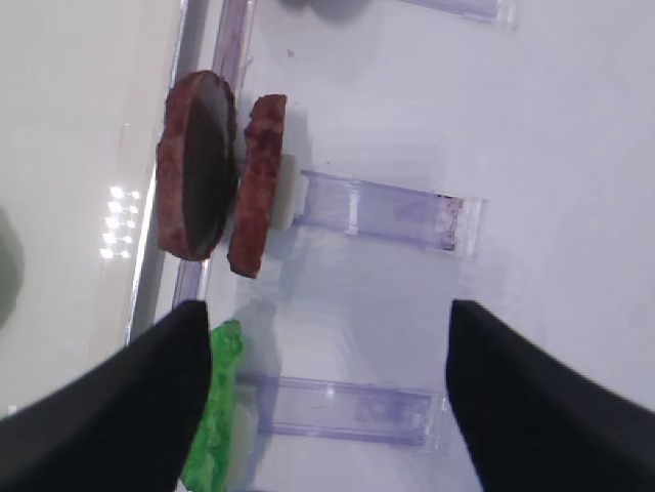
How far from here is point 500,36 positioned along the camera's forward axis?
317 mm

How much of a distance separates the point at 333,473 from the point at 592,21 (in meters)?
0.333

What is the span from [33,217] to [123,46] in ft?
0.355

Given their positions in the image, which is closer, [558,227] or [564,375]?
[564,375]

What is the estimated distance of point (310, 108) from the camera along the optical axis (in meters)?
0.302

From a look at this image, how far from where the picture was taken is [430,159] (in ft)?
1.033

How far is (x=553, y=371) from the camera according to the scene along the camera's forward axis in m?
0.085

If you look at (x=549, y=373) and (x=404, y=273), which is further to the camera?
(x=404, y=273)

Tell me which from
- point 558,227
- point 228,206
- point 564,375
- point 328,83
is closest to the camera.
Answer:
point 564,375

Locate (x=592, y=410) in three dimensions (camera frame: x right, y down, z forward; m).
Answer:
(0.037, 0.026, 0.072)

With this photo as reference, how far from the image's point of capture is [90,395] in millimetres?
77

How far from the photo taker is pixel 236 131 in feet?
0.945

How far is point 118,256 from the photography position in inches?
11.37

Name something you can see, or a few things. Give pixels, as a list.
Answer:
- cabbage (210, 411)

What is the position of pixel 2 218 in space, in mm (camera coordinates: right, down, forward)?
(-182, -6, 279)

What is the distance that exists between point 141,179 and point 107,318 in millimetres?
82

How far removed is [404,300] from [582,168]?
14.7 cm

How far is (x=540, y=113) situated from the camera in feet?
1.064
